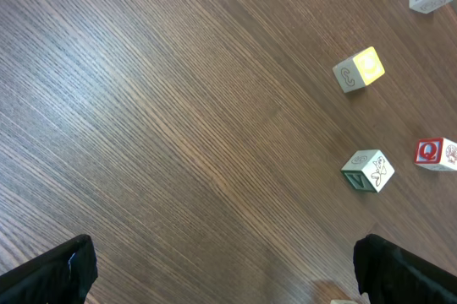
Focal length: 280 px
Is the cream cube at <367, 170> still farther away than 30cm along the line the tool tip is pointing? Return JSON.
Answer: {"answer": false}
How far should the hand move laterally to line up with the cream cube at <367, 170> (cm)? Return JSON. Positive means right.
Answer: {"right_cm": 13.0}
